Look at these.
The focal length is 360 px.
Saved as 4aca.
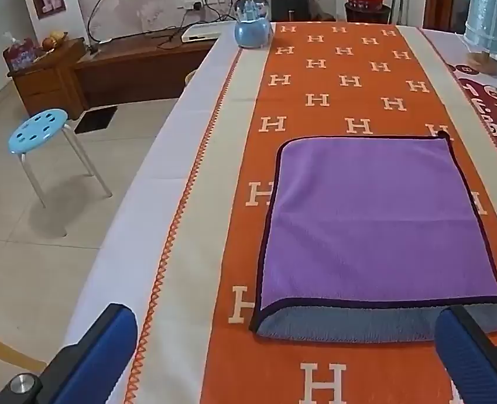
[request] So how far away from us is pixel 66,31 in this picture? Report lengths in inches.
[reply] 90.8 inches
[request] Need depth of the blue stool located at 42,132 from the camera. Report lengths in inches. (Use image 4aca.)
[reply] 53.0 inches
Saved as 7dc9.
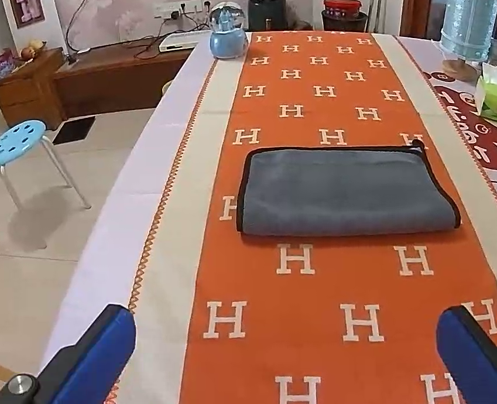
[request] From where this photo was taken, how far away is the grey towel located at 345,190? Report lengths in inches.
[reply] 19.6 inches
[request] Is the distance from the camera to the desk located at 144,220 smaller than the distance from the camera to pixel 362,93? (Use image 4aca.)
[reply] yep
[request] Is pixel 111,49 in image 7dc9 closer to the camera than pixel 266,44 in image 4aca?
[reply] nope
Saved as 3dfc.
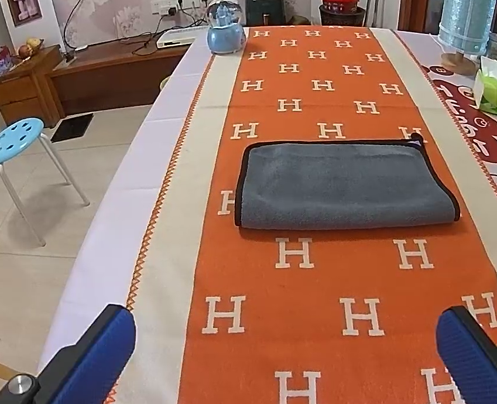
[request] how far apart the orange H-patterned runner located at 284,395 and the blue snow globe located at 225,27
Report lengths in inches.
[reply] 33.6 inches
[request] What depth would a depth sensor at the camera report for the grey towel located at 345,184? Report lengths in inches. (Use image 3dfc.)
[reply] 19.5 inches
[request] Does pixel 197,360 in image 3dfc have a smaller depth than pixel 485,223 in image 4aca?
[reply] yep
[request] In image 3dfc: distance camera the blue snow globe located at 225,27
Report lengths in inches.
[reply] 34.1 inches
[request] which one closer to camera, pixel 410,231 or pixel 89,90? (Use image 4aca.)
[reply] pixel 410,231
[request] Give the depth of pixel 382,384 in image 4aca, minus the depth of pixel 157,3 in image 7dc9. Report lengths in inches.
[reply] -73.2 inches
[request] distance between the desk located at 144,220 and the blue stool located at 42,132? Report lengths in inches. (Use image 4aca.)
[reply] 46.0 inches
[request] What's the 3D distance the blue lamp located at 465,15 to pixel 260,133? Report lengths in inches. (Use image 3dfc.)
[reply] 23.1 inches
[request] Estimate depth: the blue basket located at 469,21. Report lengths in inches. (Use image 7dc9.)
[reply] 26.0 inches
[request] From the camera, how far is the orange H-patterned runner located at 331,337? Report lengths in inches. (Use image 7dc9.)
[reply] 14.1 inches
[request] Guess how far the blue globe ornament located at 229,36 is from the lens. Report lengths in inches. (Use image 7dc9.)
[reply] 34.5 inches
